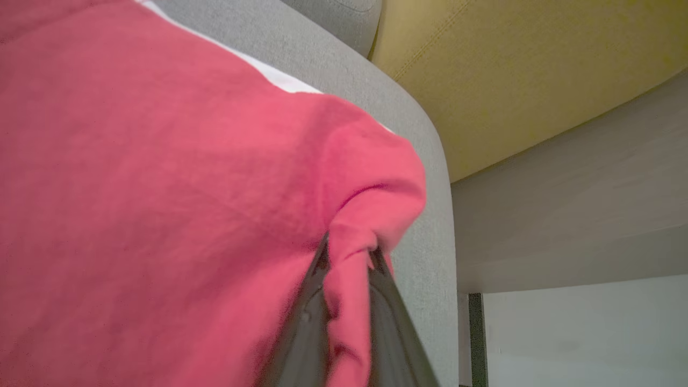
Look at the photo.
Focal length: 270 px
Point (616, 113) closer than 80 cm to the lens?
yes

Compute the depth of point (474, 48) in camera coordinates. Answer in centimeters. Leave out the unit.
32.0

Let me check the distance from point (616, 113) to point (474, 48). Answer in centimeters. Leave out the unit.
25.6

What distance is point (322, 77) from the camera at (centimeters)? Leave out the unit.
24.1

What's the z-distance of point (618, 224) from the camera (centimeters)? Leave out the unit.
34.8

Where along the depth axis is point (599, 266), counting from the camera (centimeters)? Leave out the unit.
43.6

